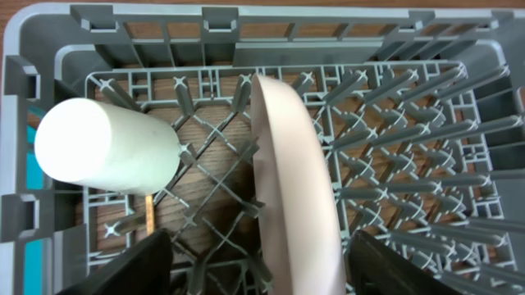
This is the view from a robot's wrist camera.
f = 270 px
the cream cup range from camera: 173 mm
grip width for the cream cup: 63 mm
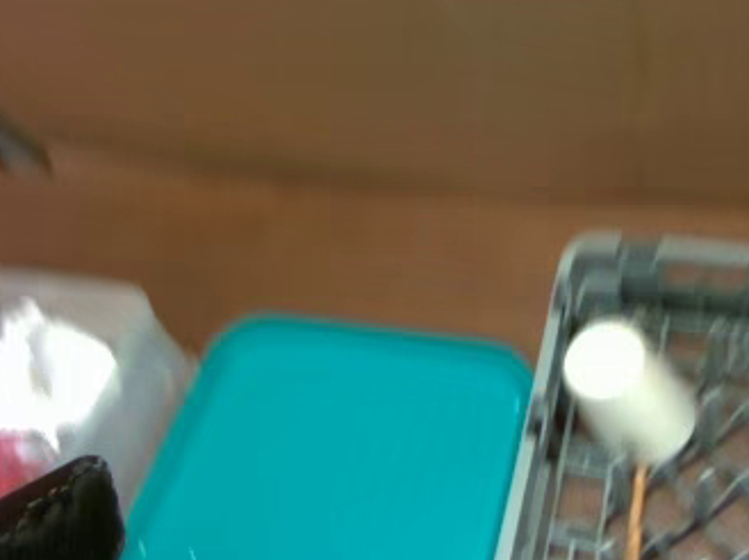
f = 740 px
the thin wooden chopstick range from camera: 500 mm
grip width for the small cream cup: 70 mm
